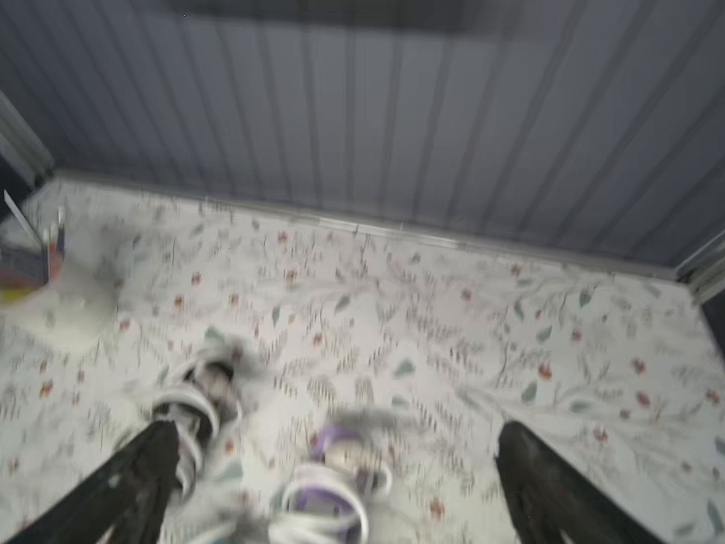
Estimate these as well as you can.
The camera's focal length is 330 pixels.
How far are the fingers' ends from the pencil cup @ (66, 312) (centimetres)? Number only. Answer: 44
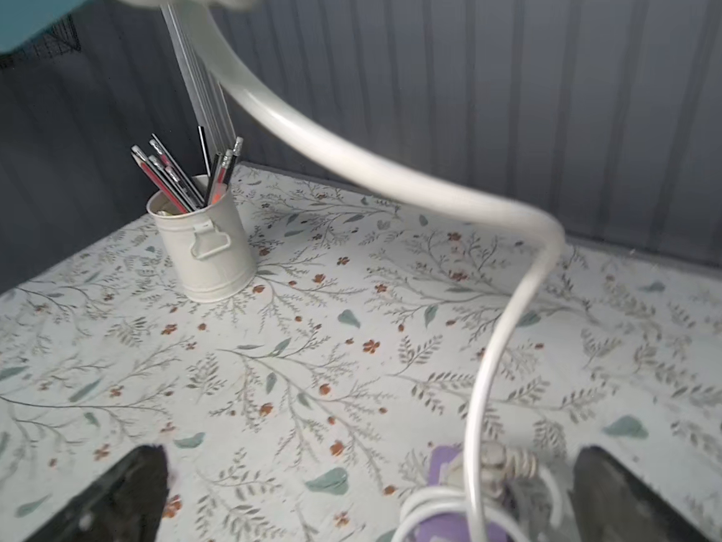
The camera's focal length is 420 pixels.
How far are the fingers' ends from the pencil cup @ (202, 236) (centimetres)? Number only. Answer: 40
